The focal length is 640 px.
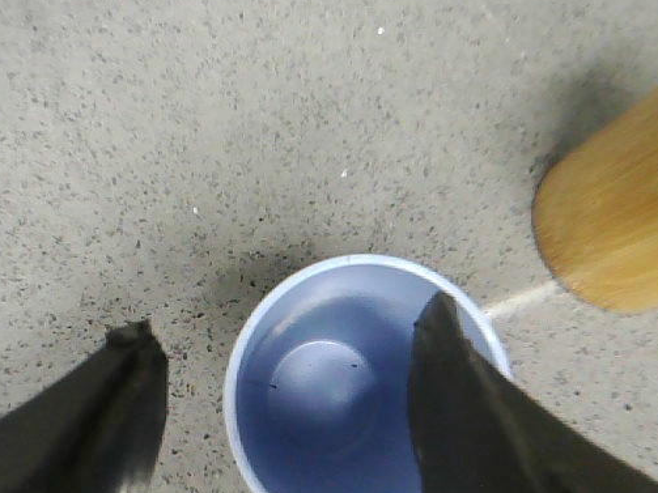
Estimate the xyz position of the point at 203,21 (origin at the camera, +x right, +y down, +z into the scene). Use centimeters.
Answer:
(-6.2, -11.0, 31.1)

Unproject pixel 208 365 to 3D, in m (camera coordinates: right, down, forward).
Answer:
(-0.051, 0.050, 0.272)

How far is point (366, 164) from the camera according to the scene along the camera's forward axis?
0.30m

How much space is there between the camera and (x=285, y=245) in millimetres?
289

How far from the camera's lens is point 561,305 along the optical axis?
0.30 meters

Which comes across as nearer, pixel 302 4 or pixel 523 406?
pixel 523 406

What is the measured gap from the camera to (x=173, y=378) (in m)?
0.27

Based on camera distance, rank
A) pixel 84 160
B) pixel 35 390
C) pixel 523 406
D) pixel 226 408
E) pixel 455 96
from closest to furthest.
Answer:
1. pixel 523 406
2. pixel 226 408
3. pixel 35 390
4. pixel 84 160
5. pixel 455 96

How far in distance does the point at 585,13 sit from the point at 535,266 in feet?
0.46

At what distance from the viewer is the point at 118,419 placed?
0.296ft

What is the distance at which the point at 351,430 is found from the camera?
0.27 metres

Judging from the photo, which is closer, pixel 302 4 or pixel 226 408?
pixel 226 408

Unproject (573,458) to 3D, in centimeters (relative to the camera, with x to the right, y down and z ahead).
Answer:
(2.9, 2.5, 7.8)

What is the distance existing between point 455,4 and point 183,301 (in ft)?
0.67

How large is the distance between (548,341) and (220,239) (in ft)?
0.51

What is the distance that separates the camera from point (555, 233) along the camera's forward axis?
0.29 metres

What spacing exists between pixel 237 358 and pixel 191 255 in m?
0.12

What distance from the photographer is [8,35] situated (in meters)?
0.30

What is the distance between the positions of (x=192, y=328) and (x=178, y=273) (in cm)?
2.5

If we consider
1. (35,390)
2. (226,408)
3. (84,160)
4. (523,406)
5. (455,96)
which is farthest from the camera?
(455,96)

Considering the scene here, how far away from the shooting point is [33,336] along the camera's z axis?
267 mm

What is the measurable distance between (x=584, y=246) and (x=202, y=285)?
0.16m

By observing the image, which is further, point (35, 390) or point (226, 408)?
point (35, 390)
